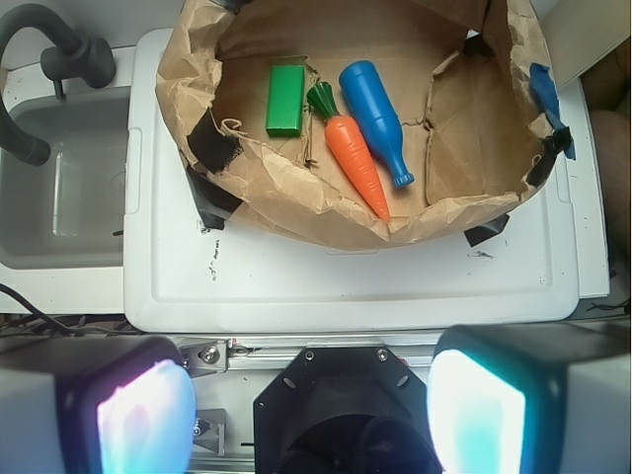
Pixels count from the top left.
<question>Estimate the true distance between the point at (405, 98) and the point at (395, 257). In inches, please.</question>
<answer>approx 5.8 in</answer>
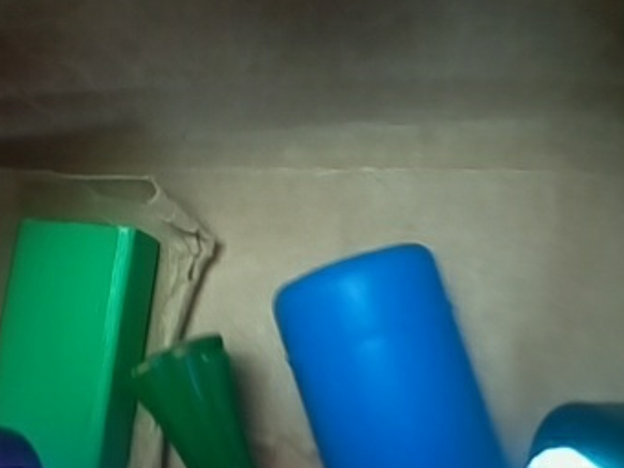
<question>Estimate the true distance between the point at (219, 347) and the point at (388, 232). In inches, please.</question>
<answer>approx 2.0 in</answer>
